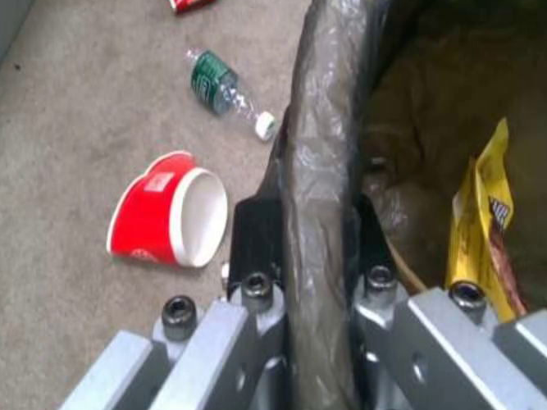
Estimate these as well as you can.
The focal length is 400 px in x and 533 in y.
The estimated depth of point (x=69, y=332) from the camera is 18.7 inches.
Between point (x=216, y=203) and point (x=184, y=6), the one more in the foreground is point (x=216, y=203).
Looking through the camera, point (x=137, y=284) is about 20.1 inches away.
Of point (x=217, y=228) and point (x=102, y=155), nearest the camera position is point (x=217, y=228).
